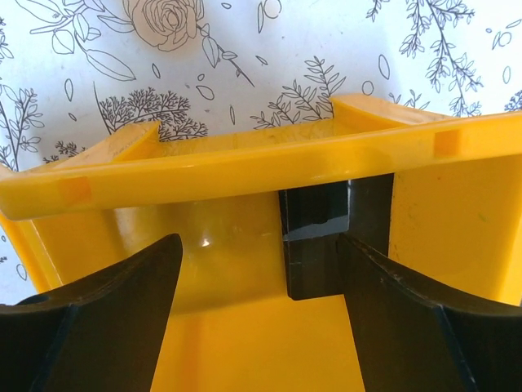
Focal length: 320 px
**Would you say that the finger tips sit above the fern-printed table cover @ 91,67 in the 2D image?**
No

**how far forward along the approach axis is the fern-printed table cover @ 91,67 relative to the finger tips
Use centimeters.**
~4.5 cm

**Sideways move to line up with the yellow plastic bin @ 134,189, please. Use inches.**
1.1 in to the left

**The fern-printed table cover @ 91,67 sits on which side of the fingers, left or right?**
Left

